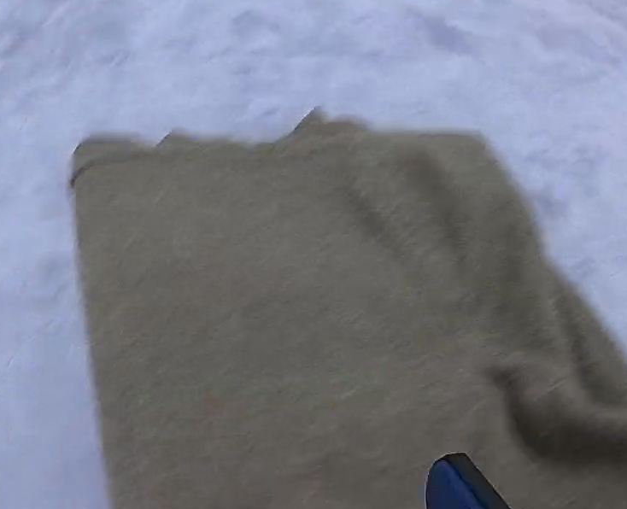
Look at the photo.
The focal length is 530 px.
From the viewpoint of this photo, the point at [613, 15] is 0.475 metres away.
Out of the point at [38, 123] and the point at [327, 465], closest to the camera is the point at [327, 465].
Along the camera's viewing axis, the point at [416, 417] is 0.192 metres out.
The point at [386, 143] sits 0.280 metres from the camera.
